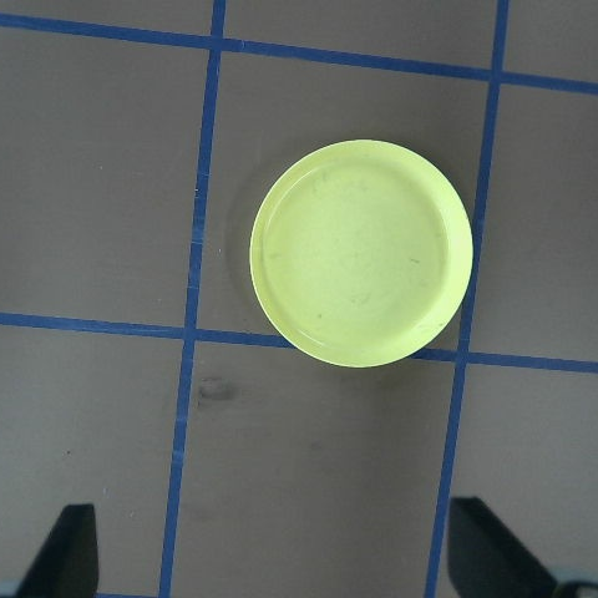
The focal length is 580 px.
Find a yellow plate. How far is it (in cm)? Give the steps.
Position in the image: (361, 249)
Edges: (361, 140), (361, 365)
Span in the image = 365 - 140 = 225 px
Real span ≈ 18.4 cm
Depth = focal length * real span / span in the image = 580 * 18.4 / 225 = 47.4 cm
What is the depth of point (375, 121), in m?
0.477
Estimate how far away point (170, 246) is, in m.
0.476
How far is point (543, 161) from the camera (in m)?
0.488
